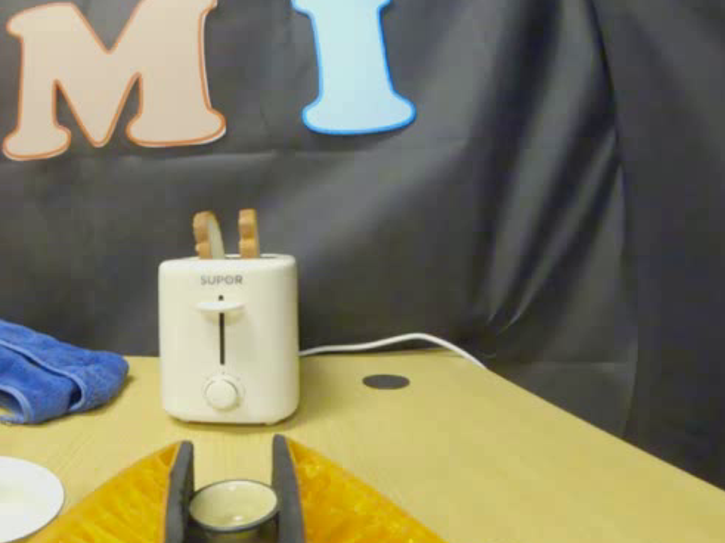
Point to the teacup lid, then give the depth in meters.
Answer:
[234, 509], 0.112 meters

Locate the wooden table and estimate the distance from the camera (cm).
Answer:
[547,480], 31.3 cm

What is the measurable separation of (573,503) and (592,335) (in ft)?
1.924

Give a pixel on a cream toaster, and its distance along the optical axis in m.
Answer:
(228, 340), 0.412 m

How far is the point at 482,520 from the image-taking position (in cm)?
26.5

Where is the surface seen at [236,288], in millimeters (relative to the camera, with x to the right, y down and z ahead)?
(-111, 18, 409)

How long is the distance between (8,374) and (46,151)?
48.4cm

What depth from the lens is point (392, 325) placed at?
761mm

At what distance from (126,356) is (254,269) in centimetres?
44.6

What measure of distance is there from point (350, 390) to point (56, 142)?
2.155 feet

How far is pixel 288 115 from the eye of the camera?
0.723 m

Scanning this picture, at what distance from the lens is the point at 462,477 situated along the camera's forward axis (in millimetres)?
330

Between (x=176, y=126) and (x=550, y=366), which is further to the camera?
(x=550, y=366)

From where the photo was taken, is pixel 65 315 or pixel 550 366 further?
pixel 550 366

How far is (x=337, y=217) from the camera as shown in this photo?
735mm

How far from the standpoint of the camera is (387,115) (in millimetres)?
736

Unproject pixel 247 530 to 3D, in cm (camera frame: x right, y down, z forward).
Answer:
(-2.5, 7.6, 10.2)

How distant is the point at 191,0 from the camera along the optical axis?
669 millimetres

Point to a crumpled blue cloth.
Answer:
[15,369]

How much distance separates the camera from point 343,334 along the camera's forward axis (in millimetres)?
754

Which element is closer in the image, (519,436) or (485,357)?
(519,436)
